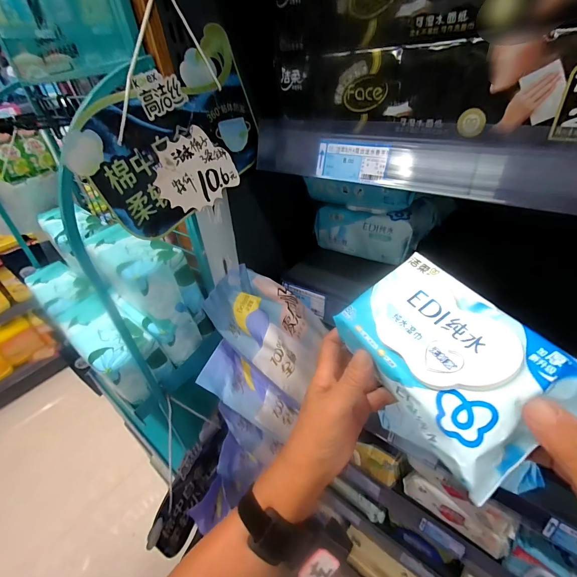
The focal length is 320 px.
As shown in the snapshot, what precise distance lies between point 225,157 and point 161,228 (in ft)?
0.408

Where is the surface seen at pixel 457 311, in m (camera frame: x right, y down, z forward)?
(0.132, 0.018, 0.253)

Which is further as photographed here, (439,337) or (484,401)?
(439,337)

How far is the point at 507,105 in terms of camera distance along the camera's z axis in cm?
25.3

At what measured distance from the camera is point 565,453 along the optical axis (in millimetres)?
190

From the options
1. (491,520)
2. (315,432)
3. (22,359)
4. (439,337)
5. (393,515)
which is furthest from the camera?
(22,359)

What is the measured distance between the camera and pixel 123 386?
0.469m

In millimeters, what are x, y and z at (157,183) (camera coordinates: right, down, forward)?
(-132, -106, 328)

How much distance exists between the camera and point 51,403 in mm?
2206

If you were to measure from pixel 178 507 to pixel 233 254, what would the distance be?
0.444 m

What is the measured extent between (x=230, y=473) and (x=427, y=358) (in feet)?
1.122

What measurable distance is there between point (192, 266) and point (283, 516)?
1.139 ft

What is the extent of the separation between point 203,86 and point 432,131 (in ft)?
0.824

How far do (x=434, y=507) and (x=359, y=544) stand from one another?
0.437 meters

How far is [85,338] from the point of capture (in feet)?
1.679

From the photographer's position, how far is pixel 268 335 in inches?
15.57

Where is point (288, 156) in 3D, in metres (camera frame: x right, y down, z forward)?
(0.000, -0.197, 0.482)

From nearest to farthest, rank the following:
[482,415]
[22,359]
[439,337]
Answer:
1. [482,415]
2. [439,337]
3. [22,359]

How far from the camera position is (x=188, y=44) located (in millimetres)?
349

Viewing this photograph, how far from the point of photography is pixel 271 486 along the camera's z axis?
0.968 feet

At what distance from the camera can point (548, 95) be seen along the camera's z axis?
0.235m

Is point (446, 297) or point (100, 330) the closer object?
point (446, 297)
